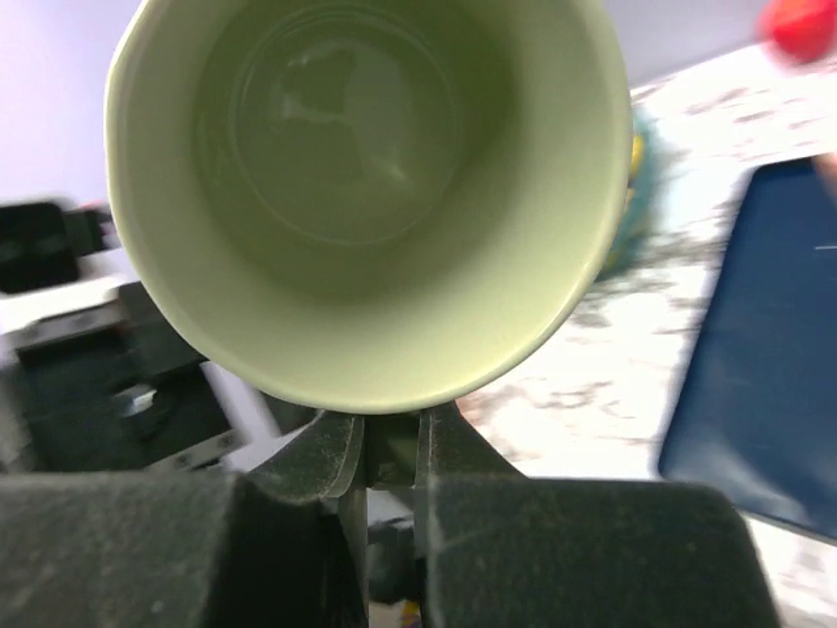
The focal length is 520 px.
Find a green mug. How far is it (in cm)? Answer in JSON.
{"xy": [368, 192], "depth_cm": 16.1}
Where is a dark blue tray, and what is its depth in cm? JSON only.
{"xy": [751, 435], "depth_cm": 45.1}
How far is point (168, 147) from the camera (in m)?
0.096
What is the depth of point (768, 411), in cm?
45.0
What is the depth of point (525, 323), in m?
0.103
